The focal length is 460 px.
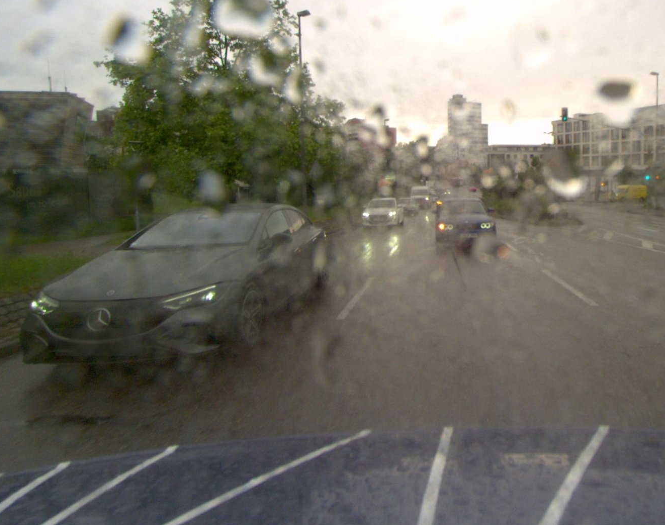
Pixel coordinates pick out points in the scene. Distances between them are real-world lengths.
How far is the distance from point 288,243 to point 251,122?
21179mm

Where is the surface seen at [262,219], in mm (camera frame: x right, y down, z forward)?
(-822, -581, 6422)

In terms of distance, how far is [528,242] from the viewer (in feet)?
45.5

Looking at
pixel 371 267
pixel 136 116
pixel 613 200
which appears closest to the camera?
pixel 371 267

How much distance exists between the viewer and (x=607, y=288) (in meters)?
6.96

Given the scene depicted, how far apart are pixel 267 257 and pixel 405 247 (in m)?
8.87

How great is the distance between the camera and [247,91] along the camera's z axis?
25.7 m

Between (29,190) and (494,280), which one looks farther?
(29,190)

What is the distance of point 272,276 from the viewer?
19.2ft

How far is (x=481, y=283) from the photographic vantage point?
324 inches

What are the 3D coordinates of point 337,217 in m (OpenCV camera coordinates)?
(0.48, -2.41, 24.95)

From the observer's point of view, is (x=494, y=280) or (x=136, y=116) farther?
(x=136, y=116)

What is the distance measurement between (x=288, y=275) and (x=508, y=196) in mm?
29353

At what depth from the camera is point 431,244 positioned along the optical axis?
1475cm

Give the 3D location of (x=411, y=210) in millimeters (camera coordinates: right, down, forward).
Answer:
(5894, -3706, 32926)

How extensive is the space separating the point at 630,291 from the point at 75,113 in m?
27.9

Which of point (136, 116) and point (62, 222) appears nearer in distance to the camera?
point (136, 116)

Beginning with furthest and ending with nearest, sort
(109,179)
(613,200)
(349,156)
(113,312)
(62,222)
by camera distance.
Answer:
1. (613,200)
2. (349,156)
3. (109,179)
4. (62,222)
5. (113,312)

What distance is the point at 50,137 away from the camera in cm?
2550

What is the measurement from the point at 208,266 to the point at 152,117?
2419 centimetres

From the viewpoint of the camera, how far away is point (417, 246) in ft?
47.5

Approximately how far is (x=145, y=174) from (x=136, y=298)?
40.7 m

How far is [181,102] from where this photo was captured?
2992cm
